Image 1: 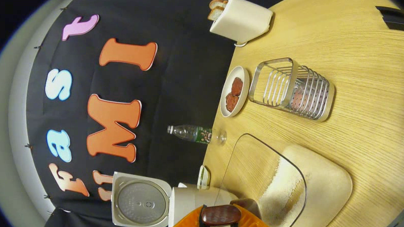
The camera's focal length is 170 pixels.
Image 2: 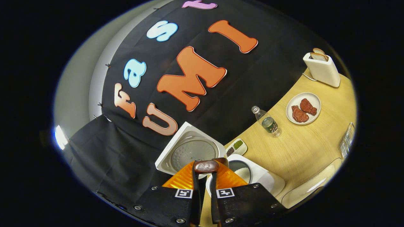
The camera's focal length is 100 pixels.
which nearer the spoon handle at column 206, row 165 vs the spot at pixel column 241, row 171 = The spoon handle at column 206, row 165
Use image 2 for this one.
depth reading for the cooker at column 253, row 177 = 20.9 cm
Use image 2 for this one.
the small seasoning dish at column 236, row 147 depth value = 63.0 cm
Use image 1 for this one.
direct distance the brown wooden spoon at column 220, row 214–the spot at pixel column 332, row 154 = 20.5 cm
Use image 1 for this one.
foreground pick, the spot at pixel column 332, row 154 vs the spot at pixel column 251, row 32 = The spot at pixel column 332, row 154
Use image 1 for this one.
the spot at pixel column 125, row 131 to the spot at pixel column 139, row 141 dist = 9.4 cm
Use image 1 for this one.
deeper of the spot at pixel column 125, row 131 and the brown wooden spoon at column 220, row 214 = The spot at pixel column 125, row 131
